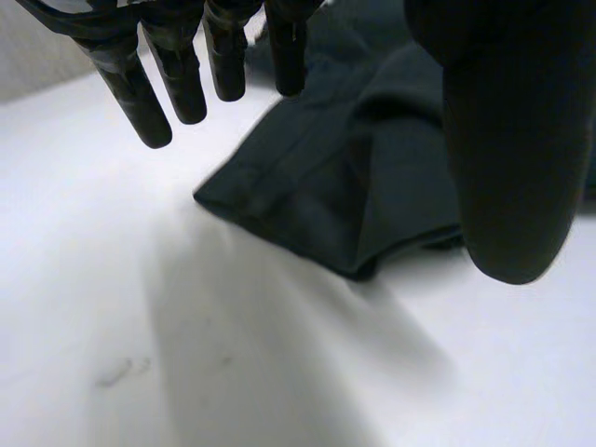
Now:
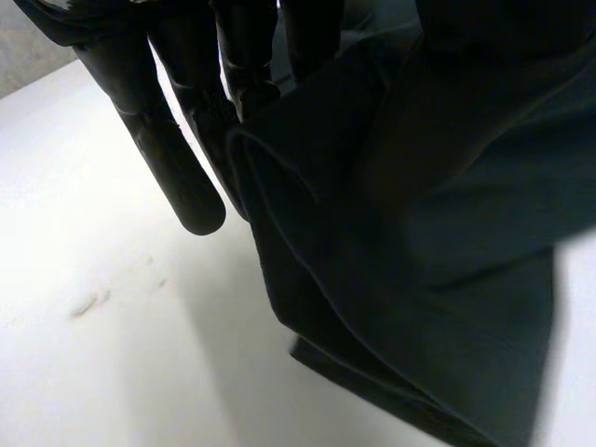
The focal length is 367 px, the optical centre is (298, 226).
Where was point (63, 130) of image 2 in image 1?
[109, 132]
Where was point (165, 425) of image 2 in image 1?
out of view
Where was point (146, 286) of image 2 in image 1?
[203, 359]
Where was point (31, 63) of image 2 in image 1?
[83, 58]
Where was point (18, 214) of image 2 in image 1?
[45, 224]
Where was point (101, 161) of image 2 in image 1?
[151, 175]
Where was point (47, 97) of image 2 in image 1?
[94, 94]
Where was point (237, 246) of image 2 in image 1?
[332, 322]
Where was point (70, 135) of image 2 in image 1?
[116, 139]
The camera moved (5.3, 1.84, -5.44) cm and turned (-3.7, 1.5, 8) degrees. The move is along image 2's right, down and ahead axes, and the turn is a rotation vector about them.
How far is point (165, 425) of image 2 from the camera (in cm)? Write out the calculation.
Match in image 1: out of view, so can't triangulate
Depth by eye: about 16.4 cm
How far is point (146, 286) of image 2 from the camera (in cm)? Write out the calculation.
Match in image 1: (203, 359)
Lens distortion: small
Without the rotation = (203, 359) rotated by (3.7, -1.5, -8) degrees = (212, 346)
Shift in x = 212 - 146 = 66 px
Pixels from centre = 212 - 298 = -86 px
Depth = (focal length * move right - pixels from centre * move ahead) / shift = (367 * 5.3 - (-86) * (-5.44)) / 66 = (1945.1 - 467.84) / 66 = 1477.26 / 66 = 22.4 cm
